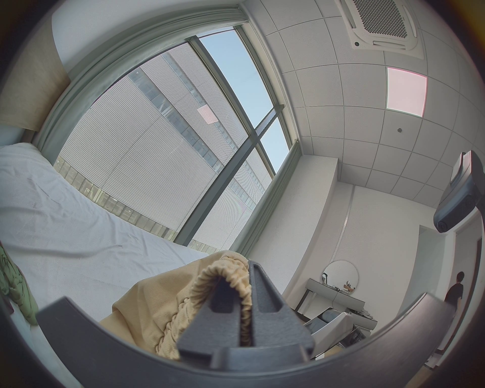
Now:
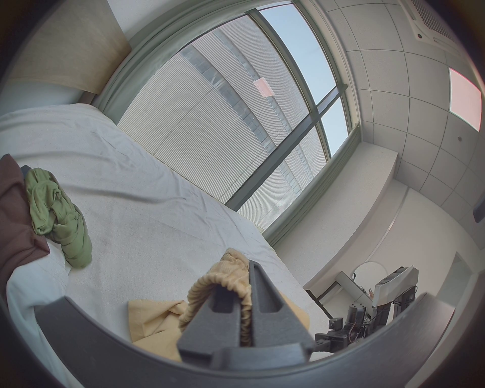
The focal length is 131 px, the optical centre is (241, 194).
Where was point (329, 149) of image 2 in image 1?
[272, 167]
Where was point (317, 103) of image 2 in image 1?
[255, 126]
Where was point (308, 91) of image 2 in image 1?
[245, 116]
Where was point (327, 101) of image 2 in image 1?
[265, 123]
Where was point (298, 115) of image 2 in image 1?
[241, 139]
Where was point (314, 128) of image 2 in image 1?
[254, 149]
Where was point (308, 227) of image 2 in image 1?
[266, 245]
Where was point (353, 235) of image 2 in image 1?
[310, 242]
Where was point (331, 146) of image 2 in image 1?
[273, 164]
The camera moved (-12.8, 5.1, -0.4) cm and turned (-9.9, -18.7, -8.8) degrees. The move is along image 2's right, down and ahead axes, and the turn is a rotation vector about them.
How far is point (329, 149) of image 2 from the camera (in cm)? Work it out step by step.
Match in image 1: (272, 167)
Lens distortion: too large to triangulate
Depth: about 186.7 cm
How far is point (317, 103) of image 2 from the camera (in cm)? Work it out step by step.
Match in image 1: (255, 126)
Lens distortion: too large to triangulate
Depth: about 144.0 cm
